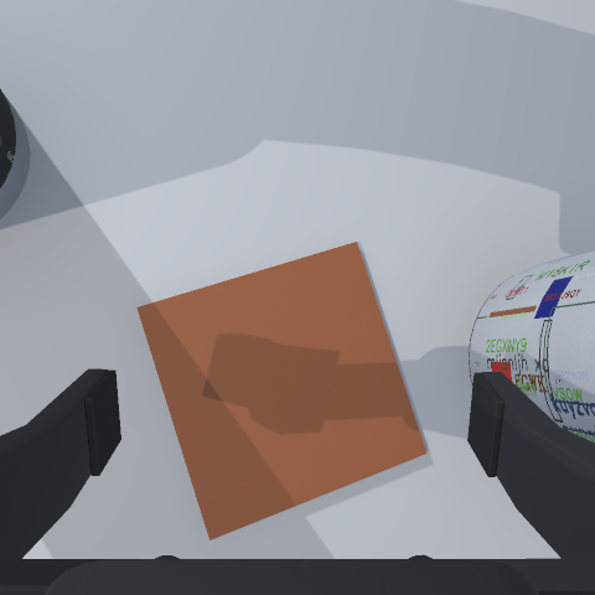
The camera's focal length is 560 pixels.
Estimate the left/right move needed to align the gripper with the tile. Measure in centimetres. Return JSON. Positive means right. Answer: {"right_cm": -0.6}
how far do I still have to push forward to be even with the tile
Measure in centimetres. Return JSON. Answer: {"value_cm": 4.5}
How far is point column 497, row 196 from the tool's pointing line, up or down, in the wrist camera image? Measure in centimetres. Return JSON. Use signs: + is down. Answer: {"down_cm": -4.7}
